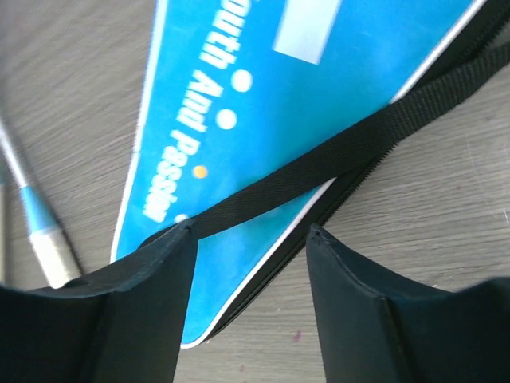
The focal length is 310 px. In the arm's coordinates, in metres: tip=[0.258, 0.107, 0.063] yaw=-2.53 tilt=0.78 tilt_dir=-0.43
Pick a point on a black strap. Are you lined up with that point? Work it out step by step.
Black strap: at (369, 139)
Where the gripper would land if it went straight down: (277, 211)
Offset right in the picture ≈ 0.046 m
Offset up in the picture ≈ 0.042 m
Picture right, in the arm's axes = (cos(yaw), sin(yaw)) = (cos(-2.53), sin(-2.53)) = (-0.819, -0.574)
Picture up, in the arm's axes = (-sin(yaw), cos(yaw)) = (0.574, -0.819)
Move = offset right · picture right + offset up · picture up = 0.046 · (-0.819, -0.574) + 0.042 · (0.574, -0.819) = (-0.014, -0.061) m
Goal = tip + move = (0.258, 0.107) + (-0.014, -0.061) = (0.244, 0.046) m
Length of the move = √((-0.014)² + (-0.061)²) = 0.063 m
Lined up (within 0.02 m)? 0.063 ≥ 0.02, so no
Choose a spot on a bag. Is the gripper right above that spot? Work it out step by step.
Bag: at (266, 120)
Where the gripper would land if it went straight down: (277, 211)
Offset right in the picture ≈ -0.009 m
Offset up in the picture ≈ 0.052 m
Picture right, in the arm's axes = (cos(yaw), sin(yaw)) = (cos(-2.53), sin(-2.53)) = (-0.819, -0.574)
Picture up, in the arm's axes = (-sin(yaw), cos(yaw)) = (0.574, -0.819)
Move = offset right · picture right + offset up · picture up = -0.009 · (-0.819, -0.574) + 0.052 · (0.574, -0.819) = (0.037, -0.037) m
Goal = tip + move = (0.258, 0.107) + (0.037, -0.037) = (0.295, 0.070) m
Length of the move = √(0.037² + (-0.037)²) = 0.052 m
Lined up (within 0.02 m)? 0.052 ≥ 0.02, so no
